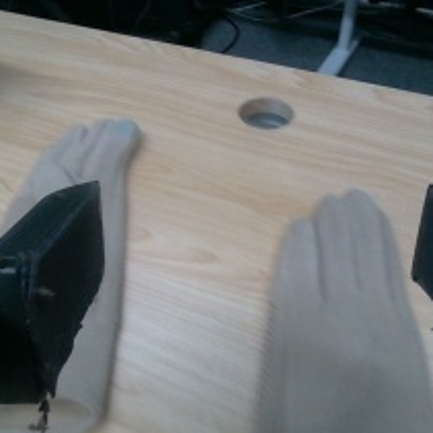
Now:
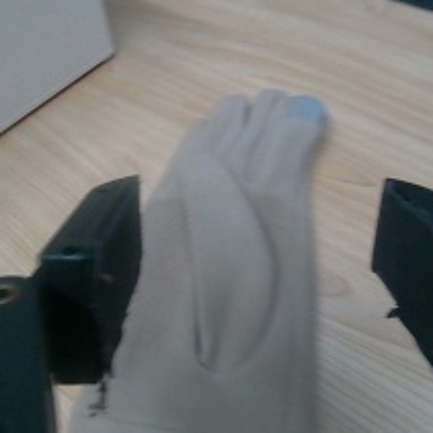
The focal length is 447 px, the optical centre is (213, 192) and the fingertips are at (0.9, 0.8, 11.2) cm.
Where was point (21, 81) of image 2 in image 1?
out of view
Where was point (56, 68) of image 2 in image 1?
out of view
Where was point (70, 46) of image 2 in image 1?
out of view
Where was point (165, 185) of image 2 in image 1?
[22, 188]
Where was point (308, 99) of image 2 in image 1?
[127, 121]
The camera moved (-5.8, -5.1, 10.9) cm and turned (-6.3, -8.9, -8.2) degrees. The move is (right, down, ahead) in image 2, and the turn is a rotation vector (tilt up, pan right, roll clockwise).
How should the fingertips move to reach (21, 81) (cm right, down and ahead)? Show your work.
Same point in image 1: out of view, so can't triangulate
Estimated depth ≈ 26.6 cm
Right of the camera = (x − centre x) × depth / focal length = (21 − 213) × 26.6 / 447 = -11.4 cm
Down from the camera = (y − centre y) × depth / focal length = (81 − 192) × 26.6 / 447 = -6.6 cm
From the fingertips = (right, down, depth) − fingertips = (-11.4, -6.6, 26.6) − (0.9, 0.8, 11.2) = (-12.3, -7.4, 15.4) cm
Between the fingers? no
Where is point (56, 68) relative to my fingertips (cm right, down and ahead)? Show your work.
Same point in image 1: out of view, so can't triangulate
Estimated depth ≈ 28.3 cm
Right of the camera = (x − centre x) × depth / focal length = (56 − 213) × 28.3 / 447 = -9.9 cm
Down from the camera = (y − centre y) × depth / focal length = (68 − 192) × 28.3 / 447 = -7.9 cm
From the fingertips = (right, down, depth) − fingertips = (-9.9, -7.9, 28.3) − (0.9, 0.8, 11.2) = (-10.8, -8.7, 17.1) cm
Between the fingers? no
